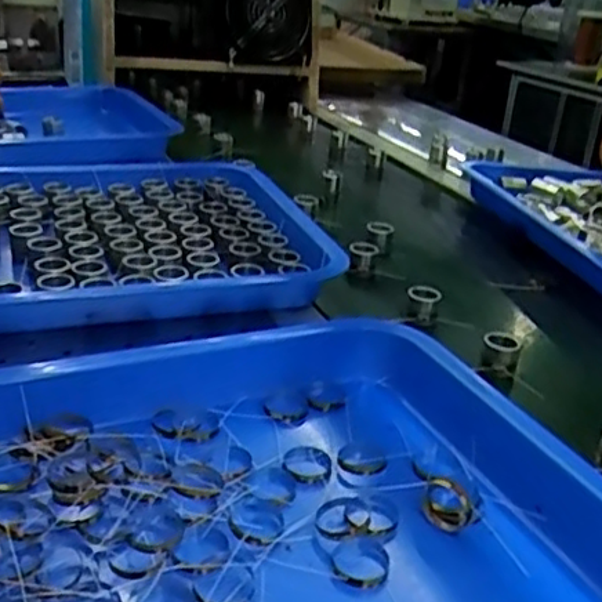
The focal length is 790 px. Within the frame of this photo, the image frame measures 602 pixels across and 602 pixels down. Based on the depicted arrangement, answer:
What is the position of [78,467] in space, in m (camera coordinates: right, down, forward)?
(-0.108, 0.081, 0.383)

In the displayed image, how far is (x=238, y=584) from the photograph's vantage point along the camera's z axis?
1.073ft

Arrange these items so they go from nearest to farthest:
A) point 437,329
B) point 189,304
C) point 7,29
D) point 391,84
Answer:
point 189,304
point 437,329
point 7,29
point 391,84

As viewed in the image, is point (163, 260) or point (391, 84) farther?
point (391, 84)

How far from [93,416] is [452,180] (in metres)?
0.71

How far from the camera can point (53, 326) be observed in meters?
0.51

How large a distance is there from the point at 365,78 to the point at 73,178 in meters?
0.84

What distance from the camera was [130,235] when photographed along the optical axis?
618 mm

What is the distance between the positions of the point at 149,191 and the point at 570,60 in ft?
7.54

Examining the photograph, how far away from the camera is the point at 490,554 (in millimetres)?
361

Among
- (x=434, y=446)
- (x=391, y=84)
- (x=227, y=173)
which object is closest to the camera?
(x=434, y=446)

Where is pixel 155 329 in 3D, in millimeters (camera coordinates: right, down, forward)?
(-99, 19, 539)

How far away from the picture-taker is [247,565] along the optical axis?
336 millimetres

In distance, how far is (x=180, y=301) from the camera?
1.746 ft

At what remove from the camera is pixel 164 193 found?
0.70 meters

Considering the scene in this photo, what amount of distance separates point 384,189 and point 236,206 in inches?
12.03

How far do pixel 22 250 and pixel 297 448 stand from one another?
292mm

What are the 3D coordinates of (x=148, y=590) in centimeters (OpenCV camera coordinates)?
(-6.1, 11.6, 31.7)

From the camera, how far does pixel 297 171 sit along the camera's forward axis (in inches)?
40.76

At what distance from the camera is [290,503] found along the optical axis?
381 mm

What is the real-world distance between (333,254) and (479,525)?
10.14 inches

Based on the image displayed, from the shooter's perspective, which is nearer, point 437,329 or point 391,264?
point 437,329

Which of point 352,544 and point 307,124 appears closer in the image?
point 352,544
